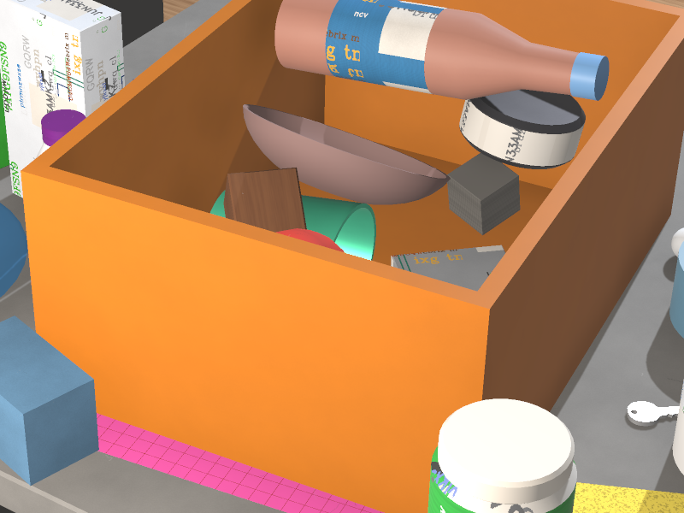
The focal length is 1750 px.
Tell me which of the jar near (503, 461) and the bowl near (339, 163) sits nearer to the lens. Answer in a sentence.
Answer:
For the jar near (503, 461) versus the bowl near (339, 163), closer to the camera is the jar.
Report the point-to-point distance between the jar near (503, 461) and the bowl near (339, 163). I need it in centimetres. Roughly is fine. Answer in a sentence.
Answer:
The distance from the jar near (503, 461) to the bowl near (339, 163) is 30 centimeters.
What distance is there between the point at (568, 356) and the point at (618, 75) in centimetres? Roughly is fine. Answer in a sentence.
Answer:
The real-world distance between the point at (568, 356) and the point at (618, 75) is approximately 25 centimeters.
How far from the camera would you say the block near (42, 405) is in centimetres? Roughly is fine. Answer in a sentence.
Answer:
The z-distance from the camera to the block near (42, 405) is 104 centimeters.
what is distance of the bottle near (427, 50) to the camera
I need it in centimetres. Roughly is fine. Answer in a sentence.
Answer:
Along the camera's viewing axis, the bottle near (427, 50) is 119 centimeters out.
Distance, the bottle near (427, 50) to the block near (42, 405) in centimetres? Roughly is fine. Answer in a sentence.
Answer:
The distance separating the bottle near (427, 50) and the block near (42, 405) is roughly 36 centimeters.
